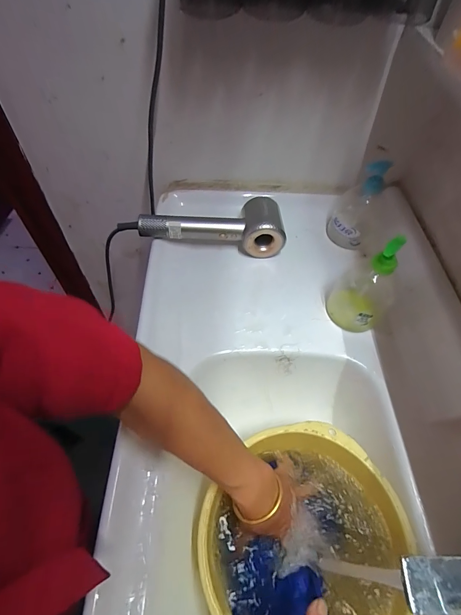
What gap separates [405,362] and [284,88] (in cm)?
46.1

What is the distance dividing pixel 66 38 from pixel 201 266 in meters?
0.480

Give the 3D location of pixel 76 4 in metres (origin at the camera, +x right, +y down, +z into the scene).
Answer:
(-0.215, -0.423, 0.458)

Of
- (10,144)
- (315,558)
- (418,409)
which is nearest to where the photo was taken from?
(315,558)

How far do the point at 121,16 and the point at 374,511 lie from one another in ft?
2.351

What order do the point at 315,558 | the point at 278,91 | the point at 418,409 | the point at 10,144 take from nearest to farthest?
the point at 315,558
the point at 418,409
the point at 278,91
the point at 10,144

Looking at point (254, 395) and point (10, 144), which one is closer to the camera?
point (254, 395)

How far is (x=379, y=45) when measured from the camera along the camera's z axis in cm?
45.3

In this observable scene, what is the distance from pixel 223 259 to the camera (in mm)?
596

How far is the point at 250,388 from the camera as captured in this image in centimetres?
54.3

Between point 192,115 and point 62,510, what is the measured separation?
0.611 metres

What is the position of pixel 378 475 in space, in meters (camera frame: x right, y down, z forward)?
(0.185, 0.209, 0.410)

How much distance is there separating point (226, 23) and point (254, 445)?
20.32 inches

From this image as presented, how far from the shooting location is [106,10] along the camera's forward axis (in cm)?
42.9

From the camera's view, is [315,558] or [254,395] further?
[254,395]

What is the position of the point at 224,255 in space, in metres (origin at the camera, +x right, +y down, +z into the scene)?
(-0.010, -0.095, 0.606)

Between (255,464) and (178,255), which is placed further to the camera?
(178,255)

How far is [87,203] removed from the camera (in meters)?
0.703

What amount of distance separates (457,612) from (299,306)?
381 mm

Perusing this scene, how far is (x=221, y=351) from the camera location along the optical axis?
503mm

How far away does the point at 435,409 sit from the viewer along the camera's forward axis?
0.442 m

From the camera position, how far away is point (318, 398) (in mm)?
540

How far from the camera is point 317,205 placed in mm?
657
